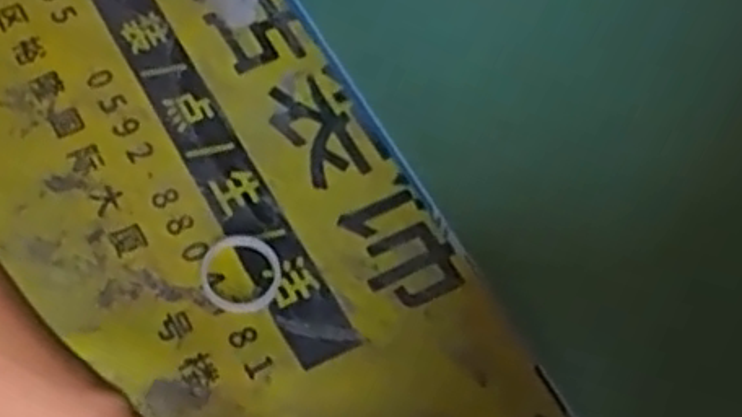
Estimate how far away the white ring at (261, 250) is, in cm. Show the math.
Opposite edges: (199, 274), (282, 274)
Actual size: about 6.1 cm
Apparent size = 282 - 199 = 83 px
Focal length: about 940 px
Distance from the camera = focal length * actual size / apparent size = 940 * 6.1 / 83 = 69.1 cm
